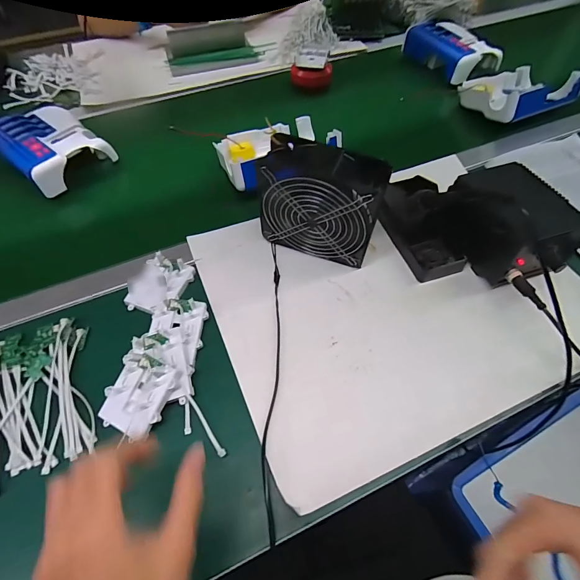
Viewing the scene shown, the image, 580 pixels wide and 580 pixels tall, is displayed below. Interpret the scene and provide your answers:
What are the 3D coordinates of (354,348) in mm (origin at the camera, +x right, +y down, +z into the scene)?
(79, 72, 425)

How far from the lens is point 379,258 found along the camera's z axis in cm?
50.4

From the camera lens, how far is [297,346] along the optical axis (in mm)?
429

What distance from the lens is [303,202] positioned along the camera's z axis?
420mm

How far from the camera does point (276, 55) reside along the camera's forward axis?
2.596ft

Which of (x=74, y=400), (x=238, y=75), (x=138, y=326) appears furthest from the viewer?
(x=238, y=75)

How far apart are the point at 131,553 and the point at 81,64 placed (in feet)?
3.144

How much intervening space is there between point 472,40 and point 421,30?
4.17 inches

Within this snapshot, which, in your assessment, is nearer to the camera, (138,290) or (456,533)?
(138,290)

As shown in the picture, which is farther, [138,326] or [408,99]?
[408,99]

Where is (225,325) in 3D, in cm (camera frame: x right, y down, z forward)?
(-8.3, 4.6, 44.4)

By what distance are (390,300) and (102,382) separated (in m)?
0.370

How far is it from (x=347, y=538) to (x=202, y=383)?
0.296 metres

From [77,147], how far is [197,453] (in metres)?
0.532

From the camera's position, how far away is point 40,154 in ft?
1.733

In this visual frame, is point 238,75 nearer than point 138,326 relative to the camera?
No

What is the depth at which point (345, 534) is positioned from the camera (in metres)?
0.469

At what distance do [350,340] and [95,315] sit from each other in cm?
32.4

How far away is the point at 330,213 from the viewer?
16.36 inches

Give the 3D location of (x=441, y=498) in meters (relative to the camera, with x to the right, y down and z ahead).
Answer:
(0.260, 0.358, 0.596)

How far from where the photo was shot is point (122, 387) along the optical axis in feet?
1.230

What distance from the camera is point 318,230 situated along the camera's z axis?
1.473 ft

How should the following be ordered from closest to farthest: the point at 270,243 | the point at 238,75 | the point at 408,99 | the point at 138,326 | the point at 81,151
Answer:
1. the point at 138,326
2. the point at 270,243
3. the point at 81,151
4. the point at 238,75
5. the point at 408,99
